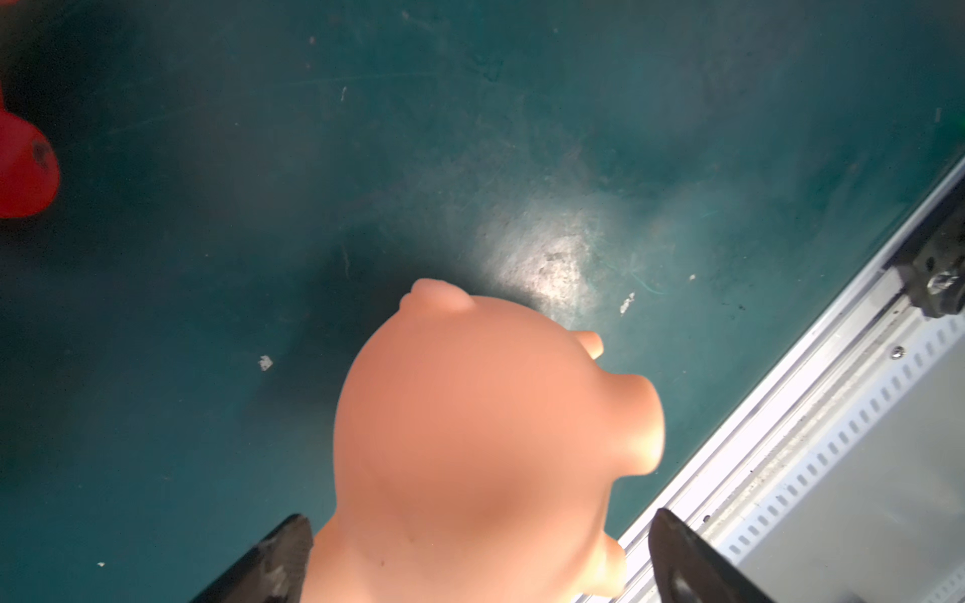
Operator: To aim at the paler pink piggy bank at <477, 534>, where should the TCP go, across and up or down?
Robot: left by 0.0 cm / down by 1.4 cm
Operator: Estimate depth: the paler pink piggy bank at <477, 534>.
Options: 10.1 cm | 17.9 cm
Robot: 10.1 cm
